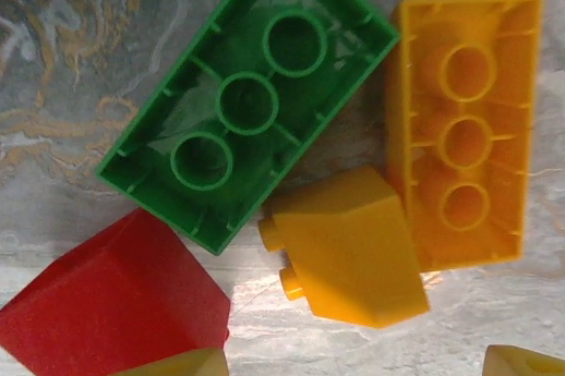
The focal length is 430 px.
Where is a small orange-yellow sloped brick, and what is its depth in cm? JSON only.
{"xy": [343, 264], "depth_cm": 9.8}
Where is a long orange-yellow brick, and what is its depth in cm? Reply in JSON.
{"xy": [465, 128], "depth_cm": 10.5}
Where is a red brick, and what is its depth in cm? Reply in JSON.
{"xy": [108, 302], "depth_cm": 8.9}
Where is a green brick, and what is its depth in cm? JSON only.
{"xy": [250, 95], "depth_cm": 9.6}
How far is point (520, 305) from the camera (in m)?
0.15
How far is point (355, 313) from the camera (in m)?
0.10
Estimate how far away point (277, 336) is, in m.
0.14
